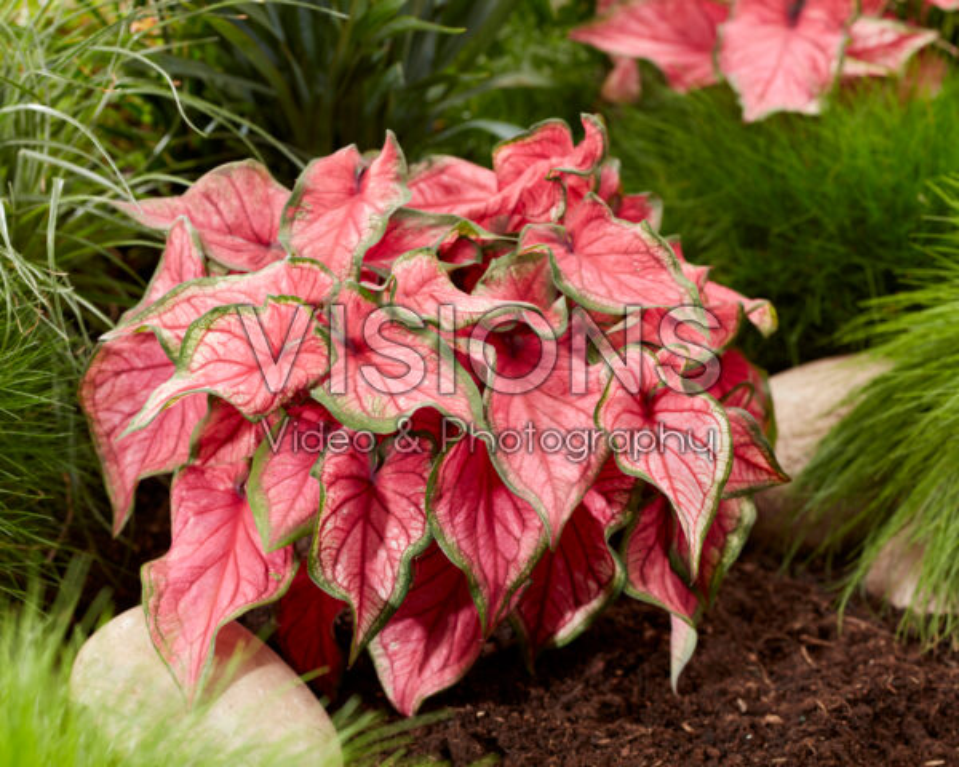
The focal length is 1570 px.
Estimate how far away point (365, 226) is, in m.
0.924
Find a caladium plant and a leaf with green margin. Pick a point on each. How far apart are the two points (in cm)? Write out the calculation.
Caladium plant: pixel (430, 408), depth ≈ 89.7 cm
Leaf with green margin: pixel (208, 571), depth ≈ 89.0 cm
Difference across the image ≈ 15.6 cm
Depth difference = 89.7 − 89.0 = 0.7 cm
Distance = √(difference across the image² + depth difference²) = √(15.6² + 0.7²) = 15.6 cm
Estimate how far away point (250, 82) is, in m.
1.145
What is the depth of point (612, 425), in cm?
87.1
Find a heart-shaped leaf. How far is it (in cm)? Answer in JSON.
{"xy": [370, 531], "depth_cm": 87.6}
